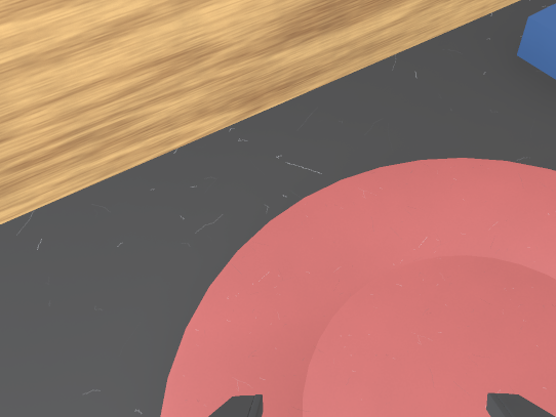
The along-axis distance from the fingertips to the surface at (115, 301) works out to 0.09 metres.
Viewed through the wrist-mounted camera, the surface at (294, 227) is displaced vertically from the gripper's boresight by 0.03 metres up.
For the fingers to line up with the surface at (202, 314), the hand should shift 0.06 metres left.
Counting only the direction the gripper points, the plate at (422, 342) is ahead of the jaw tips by 0.06 metres.
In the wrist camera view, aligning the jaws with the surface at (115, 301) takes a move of 0.11 metres left and 0.00 metres up.
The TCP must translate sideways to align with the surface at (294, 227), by 0.03 metres left.
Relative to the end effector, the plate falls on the right.
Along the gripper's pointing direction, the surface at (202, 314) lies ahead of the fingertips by 0.06 metres.
